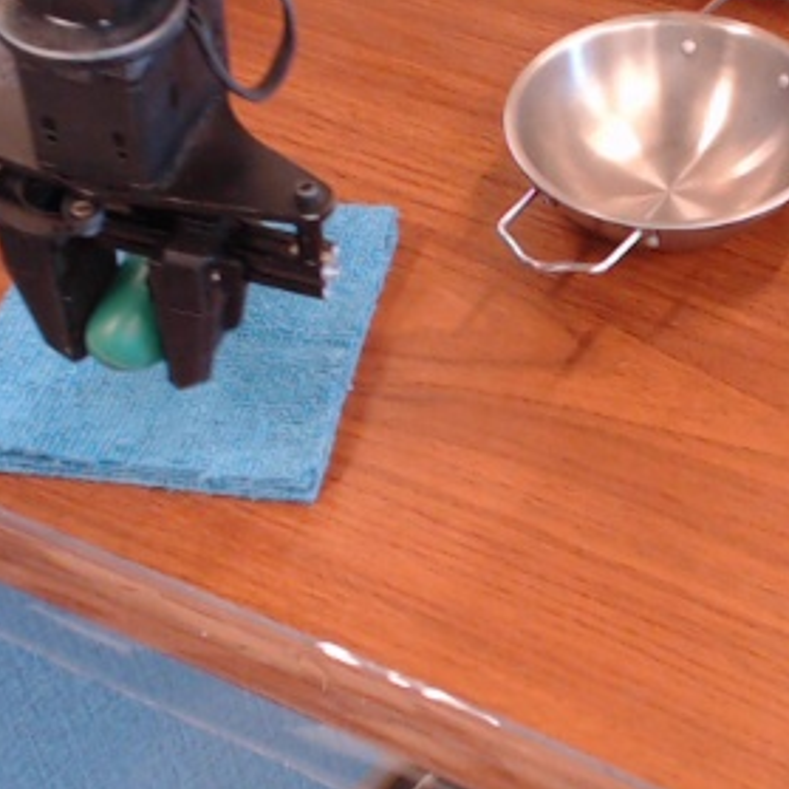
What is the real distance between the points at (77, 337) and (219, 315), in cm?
5.0
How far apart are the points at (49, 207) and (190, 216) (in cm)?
3.6
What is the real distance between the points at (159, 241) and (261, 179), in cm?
3.3
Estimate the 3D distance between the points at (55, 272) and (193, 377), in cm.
4.2
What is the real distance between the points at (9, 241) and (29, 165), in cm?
2.4
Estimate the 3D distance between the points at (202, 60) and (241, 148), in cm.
2.2
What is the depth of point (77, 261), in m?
0.42
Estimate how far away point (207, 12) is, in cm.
39.1
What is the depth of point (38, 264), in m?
0.41
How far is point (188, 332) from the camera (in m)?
0.41
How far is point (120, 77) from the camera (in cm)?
35.9
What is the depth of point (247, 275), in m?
0.41
